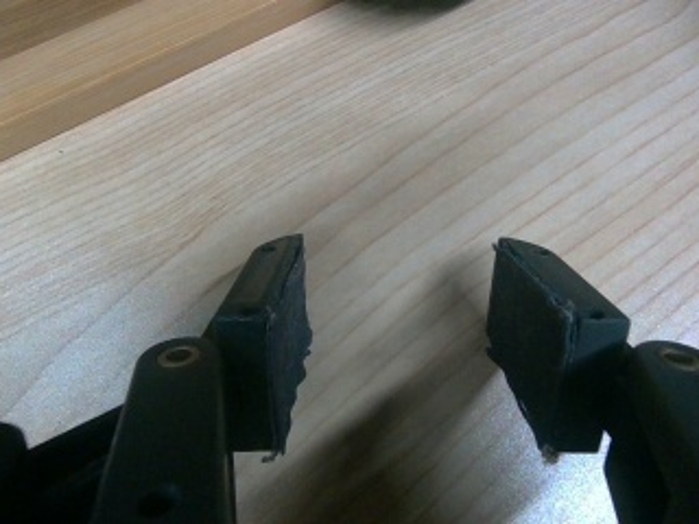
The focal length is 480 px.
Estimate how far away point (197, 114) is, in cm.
13.0
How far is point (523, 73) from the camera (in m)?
0.14
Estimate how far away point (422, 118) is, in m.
0.13
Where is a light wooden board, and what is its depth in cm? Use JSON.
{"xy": [7, 105], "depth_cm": 11.8}
